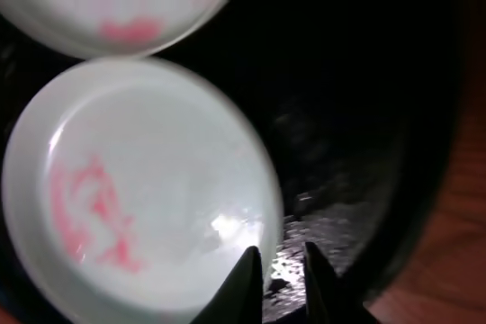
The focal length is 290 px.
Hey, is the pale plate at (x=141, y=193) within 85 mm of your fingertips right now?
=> no
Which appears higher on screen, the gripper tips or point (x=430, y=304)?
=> the gripper tips
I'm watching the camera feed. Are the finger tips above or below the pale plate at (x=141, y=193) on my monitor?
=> below
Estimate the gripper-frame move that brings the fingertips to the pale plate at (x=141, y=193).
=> 89 mm to the left / 30 mm down / 96 mm forward
